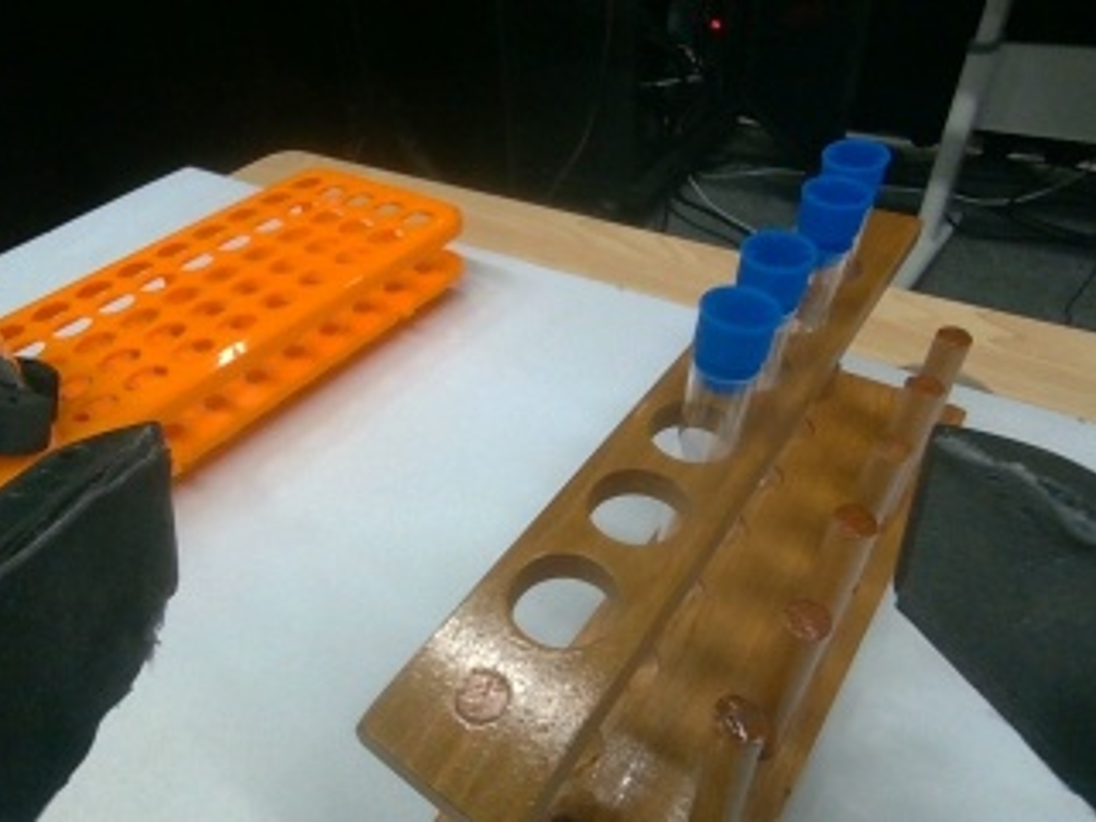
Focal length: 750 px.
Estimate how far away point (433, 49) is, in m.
1.462
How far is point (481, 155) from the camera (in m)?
1.546
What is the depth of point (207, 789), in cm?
21.6
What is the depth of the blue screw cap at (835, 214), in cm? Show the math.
Real size: about 1.5 cm
Edge pixels: (804, 199), (859, 226)
Size in pixels = sqrt((859 - 804)^2 + (226 - 199)^2) = 61 px
Distance from the camera = focal length * real size / size in pixels = 750 * 1.5 / 61 = 18.4 cm
